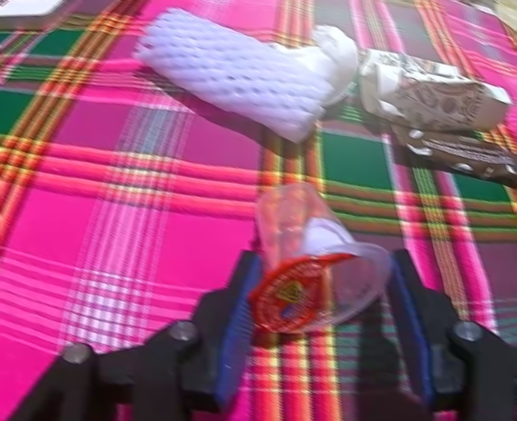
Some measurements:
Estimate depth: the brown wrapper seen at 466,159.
0.181 metres
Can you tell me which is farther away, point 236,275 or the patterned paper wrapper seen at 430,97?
the patterned paper wrapper seen at 430,97
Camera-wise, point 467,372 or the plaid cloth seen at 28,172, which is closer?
point 467,372
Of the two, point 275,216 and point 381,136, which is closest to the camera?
point 275,216
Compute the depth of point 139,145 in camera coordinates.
0.173 metres
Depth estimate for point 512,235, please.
0.161 metres
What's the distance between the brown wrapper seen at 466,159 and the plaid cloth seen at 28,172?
0.231 metres
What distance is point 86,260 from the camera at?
0.138 metres
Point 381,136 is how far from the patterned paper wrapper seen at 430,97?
0.036 metres
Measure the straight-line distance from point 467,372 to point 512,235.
0.137 metres
